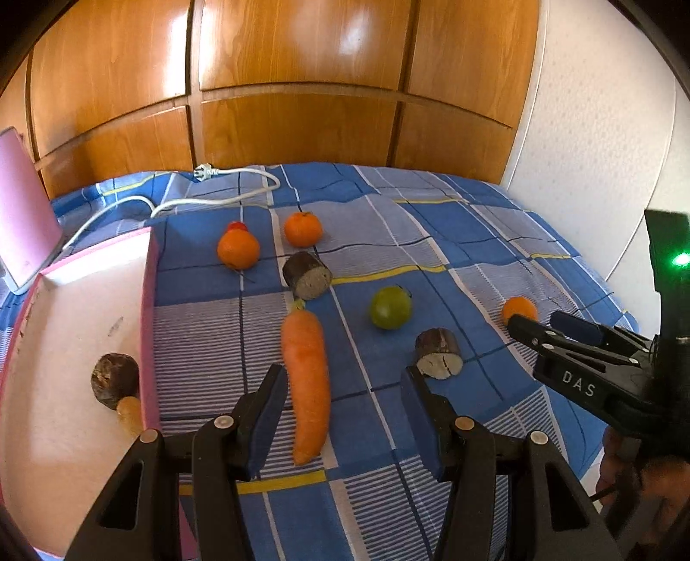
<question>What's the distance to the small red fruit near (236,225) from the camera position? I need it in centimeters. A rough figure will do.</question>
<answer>About 24 centimetres</answer>
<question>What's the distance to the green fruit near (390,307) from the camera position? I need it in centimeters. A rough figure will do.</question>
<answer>About 19 centimetres</answer>
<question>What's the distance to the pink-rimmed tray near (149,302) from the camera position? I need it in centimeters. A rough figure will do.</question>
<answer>About 17 centimetres</answer>
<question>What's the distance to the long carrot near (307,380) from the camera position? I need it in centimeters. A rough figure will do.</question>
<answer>About 14 centimetres</answer>
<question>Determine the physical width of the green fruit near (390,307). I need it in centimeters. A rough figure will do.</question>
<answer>About 3 centimetres</answer>
